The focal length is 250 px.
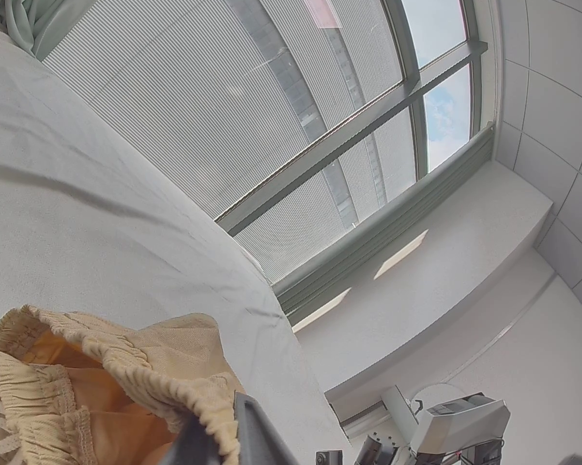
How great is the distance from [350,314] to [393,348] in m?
0.456

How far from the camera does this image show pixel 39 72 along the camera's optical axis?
0.488m

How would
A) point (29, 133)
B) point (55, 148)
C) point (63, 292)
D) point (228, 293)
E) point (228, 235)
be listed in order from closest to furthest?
point (63, 292) < point (29, 133) < point (55, 148) < point (228, 293) < point (228, 235)

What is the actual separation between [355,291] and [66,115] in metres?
2.269

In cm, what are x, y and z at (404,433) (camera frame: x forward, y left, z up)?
(175.0, -109.4, -165.5)

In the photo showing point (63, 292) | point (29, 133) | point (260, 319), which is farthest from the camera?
point (260, 319)

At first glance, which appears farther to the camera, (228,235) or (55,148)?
(228,235)

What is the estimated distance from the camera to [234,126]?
50.23 inches

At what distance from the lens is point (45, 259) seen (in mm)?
225

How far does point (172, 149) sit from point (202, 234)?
1.742ft

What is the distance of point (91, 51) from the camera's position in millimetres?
703

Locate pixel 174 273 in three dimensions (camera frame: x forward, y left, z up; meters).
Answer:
(0.542, 0.272, -0.095)

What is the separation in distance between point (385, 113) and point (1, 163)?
5.861ft

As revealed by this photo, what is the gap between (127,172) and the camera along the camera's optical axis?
673 mm

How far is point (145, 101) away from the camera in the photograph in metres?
0.959

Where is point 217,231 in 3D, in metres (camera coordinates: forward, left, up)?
(1.266, 0.376, 0.009)

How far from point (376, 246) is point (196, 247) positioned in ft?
5.755

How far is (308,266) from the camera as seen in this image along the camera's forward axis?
2004mm

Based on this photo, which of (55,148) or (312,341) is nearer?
(55,148)

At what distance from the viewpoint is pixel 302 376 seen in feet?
3.094

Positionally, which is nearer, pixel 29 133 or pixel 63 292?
pixel 63 292

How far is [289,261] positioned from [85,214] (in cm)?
167.5

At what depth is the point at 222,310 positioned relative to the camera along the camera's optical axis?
0.656 meters
